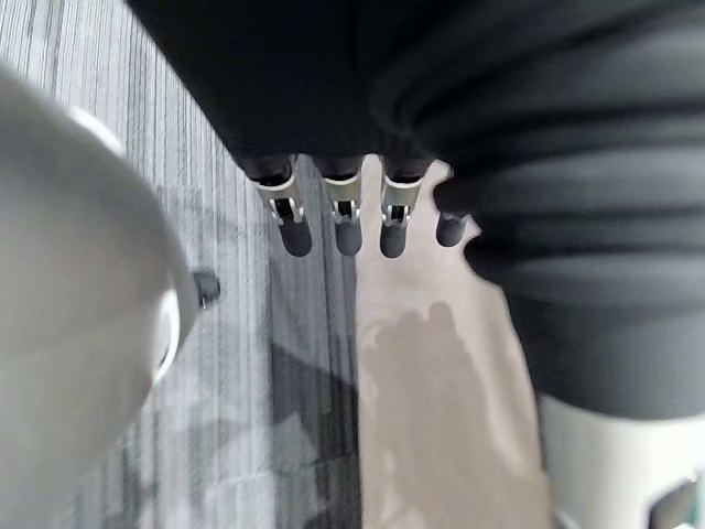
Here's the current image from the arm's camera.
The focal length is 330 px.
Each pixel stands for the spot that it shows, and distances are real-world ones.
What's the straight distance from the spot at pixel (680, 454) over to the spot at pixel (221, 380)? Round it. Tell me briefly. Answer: Around 62 centimeters.
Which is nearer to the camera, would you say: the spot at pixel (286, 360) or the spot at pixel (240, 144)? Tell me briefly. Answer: The spot at pixel (240, 144) is the nearer one.
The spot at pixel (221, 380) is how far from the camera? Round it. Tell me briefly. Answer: It's roughly 58 centimeters from the lens.
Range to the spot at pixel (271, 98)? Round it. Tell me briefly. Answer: About 7 centimeters.
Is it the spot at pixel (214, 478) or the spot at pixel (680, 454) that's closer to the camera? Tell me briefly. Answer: The spot at pixel (680, 454) is closest.
